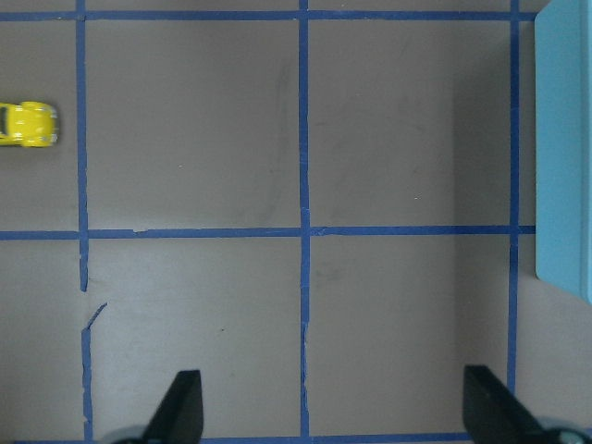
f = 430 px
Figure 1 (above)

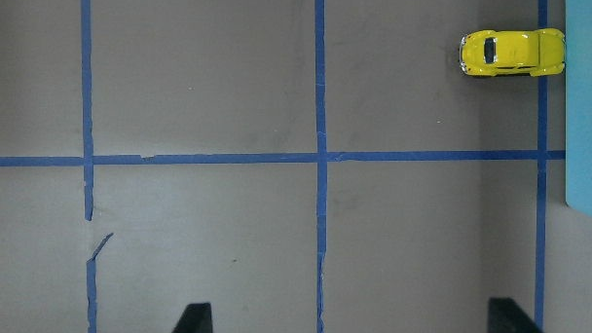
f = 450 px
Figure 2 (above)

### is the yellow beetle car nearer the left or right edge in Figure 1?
left

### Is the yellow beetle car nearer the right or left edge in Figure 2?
right

